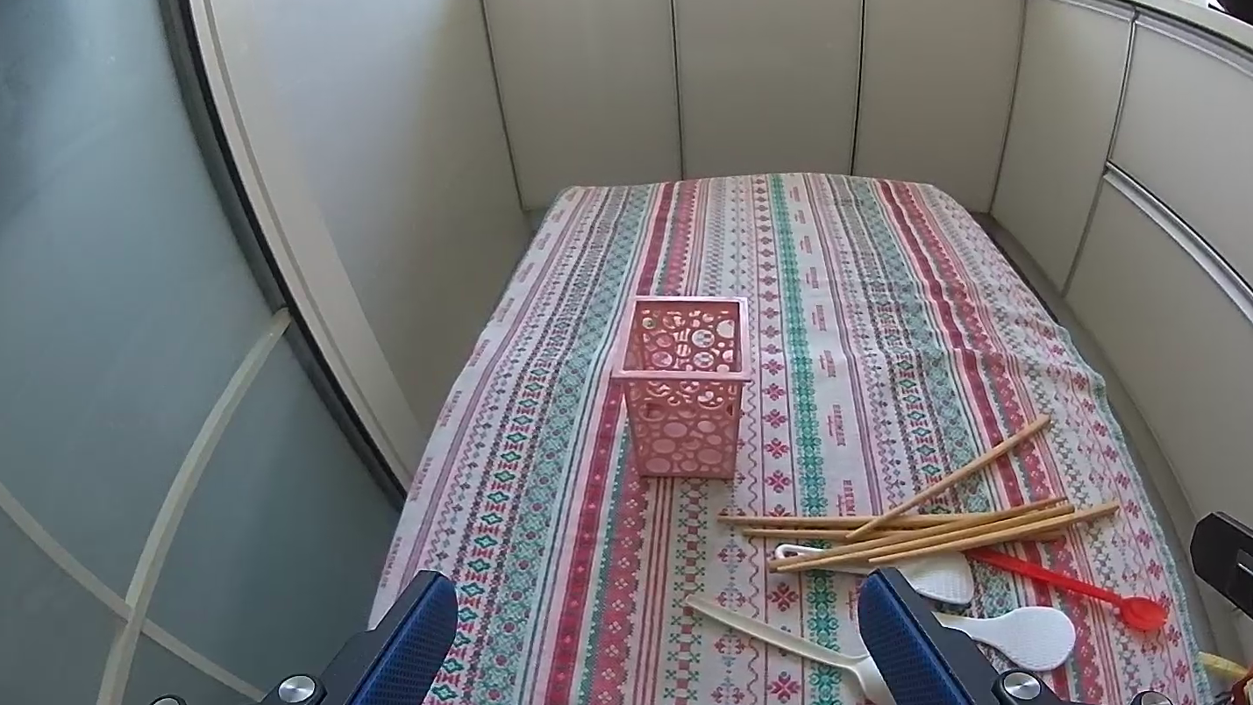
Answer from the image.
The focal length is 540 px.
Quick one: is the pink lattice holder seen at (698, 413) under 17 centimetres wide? Yes.
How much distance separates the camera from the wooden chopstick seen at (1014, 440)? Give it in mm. 366 millimetres.
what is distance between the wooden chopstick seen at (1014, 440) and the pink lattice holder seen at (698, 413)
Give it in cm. 26.6 centimetres.
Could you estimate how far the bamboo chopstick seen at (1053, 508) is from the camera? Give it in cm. 32.6 centimetres.
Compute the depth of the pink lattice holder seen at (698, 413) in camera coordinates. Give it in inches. 12.7 inches.
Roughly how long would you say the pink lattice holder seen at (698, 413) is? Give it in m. 0.120 metres.
